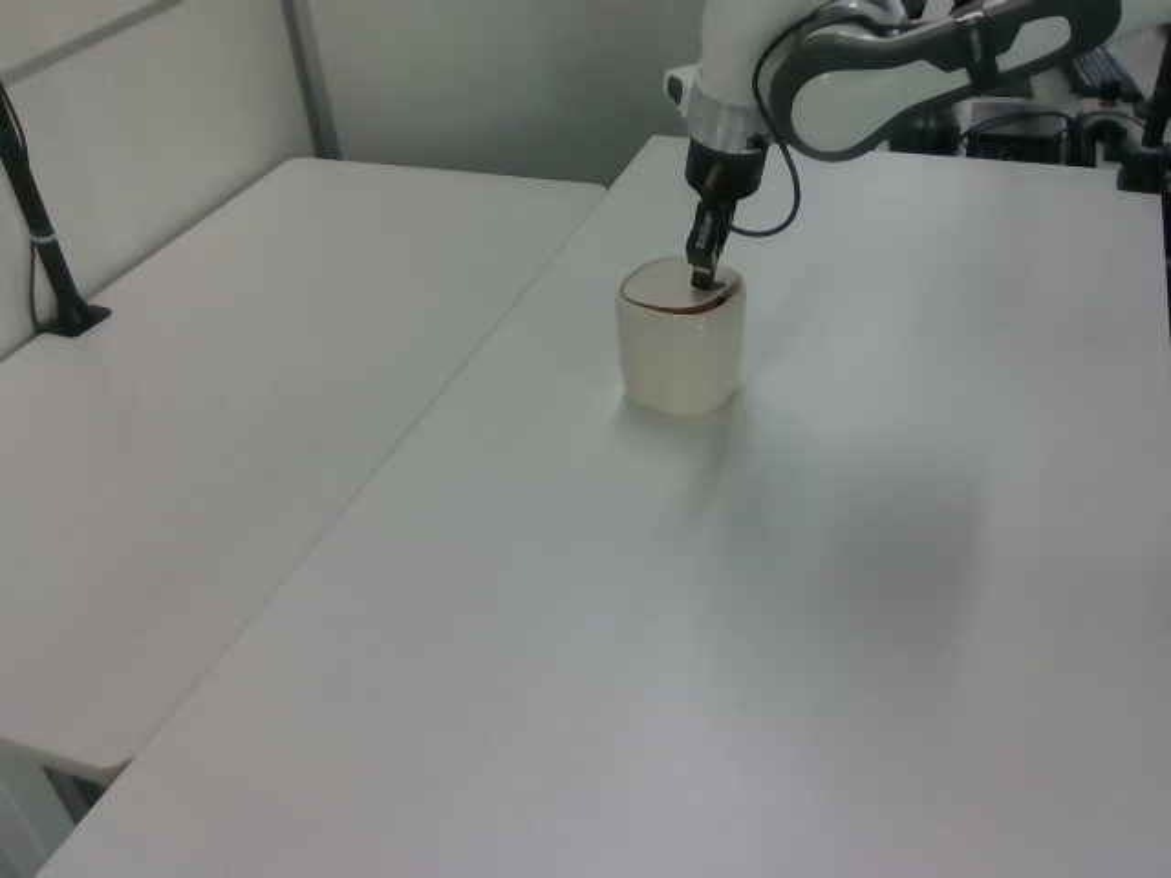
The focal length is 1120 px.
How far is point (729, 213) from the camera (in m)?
1.10
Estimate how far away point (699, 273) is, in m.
1.16
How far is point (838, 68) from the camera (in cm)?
86.3
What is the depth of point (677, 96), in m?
1.06
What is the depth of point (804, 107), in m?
0.88
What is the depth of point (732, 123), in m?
1.00
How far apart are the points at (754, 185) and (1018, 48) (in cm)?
29.1
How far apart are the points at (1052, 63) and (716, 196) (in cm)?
32.5
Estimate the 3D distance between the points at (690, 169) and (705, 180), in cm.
2.2
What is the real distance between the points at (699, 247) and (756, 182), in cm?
8.2
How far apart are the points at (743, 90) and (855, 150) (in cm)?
13.2
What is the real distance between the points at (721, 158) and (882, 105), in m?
0.22
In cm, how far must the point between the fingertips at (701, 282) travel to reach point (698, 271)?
2.8
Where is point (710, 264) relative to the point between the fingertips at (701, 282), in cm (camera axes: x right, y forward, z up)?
0.2, -6.9, 0.9
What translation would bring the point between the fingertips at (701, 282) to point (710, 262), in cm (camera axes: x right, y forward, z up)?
0.1, -7.5, 0.9
